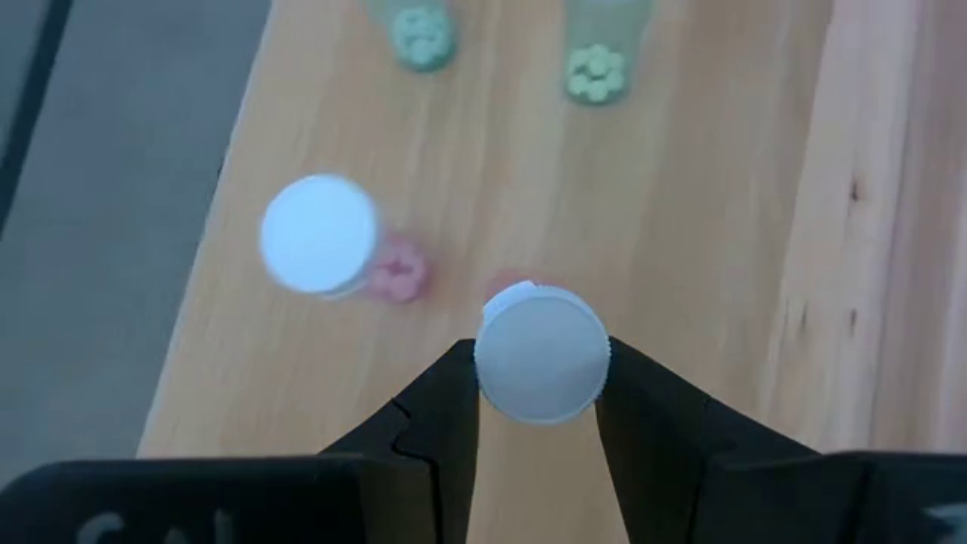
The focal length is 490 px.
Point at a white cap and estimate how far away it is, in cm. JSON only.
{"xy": [541, 349], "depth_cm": 9.0}
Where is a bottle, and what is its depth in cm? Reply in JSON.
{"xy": [596, 77], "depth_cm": 16.1}
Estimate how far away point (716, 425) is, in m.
0.066
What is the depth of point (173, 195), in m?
1.250
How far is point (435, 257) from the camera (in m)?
0.164
